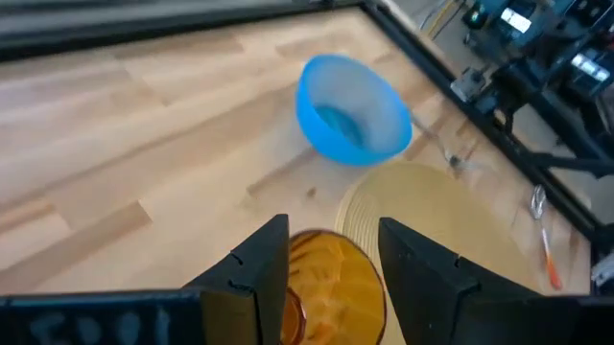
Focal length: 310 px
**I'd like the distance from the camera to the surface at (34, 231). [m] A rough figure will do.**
0.25 m

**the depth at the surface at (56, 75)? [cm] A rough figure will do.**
32 cm

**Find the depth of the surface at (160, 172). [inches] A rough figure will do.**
13 in

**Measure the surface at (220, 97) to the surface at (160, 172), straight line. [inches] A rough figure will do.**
5 in

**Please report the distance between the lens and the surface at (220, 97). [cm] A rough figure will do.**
40 cm

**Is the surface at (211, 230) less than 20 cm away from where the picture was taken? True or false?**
False

